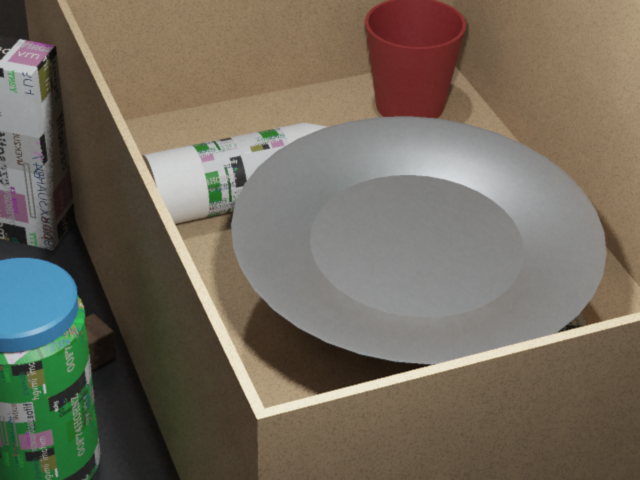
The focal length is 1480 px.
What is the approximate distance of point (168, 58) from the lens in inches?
51.34

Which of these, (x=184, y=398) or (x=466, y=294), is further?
(x=466, y=294)

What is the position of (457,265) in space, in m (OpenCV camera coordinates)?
(0.096, 0.018, 1.037)

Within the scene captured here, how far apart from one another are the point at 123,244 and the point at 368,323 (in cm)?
17.8

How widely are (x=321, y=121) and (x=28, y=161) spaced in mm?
302

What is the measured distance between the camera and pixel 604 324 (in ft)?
2.617

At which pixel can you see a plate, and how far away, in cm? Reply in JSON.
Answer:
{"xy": [418, 239], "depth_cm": 105.6}

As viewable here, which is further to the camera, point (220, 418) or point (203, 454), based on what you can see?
point (203, 454)

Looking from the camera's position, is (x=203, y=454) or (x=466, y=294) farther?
(x=466, y=294)

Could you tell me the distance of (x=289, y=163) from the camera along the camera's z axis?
1.099 meters

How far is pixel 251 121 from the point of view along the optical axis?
1328mm

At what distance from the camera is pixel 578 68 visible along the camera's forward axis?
1176 millimetres

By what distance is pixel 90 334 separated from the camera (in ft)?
3.512

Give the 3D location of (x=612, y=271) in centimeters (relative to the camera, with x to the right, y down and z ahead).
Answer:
(23.2, 2.5, 117.2)

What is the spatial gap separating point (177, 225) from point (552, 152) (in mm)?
322

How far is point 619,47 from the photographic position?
110.8 centimetres

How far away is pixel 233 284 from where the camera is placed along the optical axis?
1.152 m

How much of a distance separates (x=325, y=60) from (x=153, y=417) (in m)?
0.453
